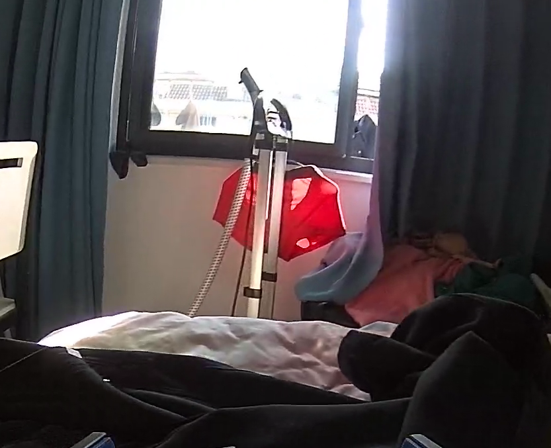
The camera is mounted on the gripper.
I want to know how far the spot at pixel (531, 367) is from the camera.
Depth: 0.50 meters.
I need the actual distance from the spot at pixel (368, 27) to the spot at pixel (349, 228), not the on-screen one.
Close to 0.88 meters.
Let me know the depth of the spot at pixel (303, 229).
Roughly 1.55 meters.
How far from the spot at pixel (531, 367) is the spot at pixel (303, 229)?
It comes to 1.09 meters.
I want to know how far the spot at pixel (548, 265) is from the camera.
Roughly 1.83 meters from the viewpoint.
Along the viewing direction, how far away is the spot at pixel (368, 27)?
The spot at pixel (368, 27) sits about 1.91 meters away.
